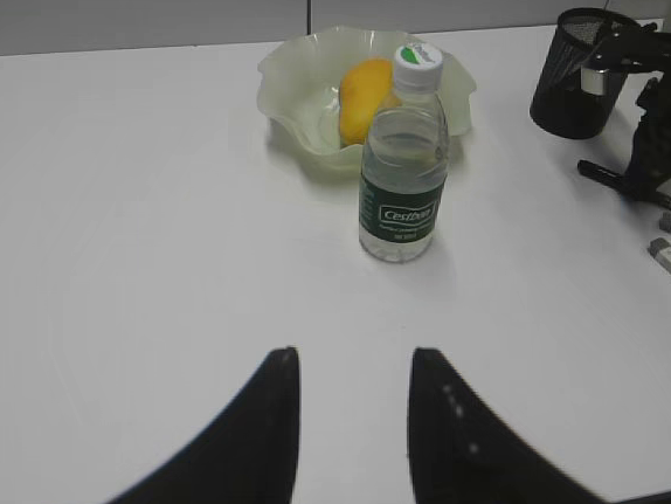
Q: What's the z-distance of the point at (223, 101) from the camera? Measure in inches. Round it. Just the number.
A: 24
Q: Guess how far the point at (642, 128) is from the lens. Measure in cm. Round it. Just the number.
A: 47
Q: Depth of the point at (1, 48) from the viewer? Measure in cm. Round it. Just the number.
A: 64
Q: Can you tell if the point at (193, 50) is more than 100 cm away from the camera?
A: No.
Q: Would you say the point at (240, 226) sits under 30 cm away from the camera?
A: No.
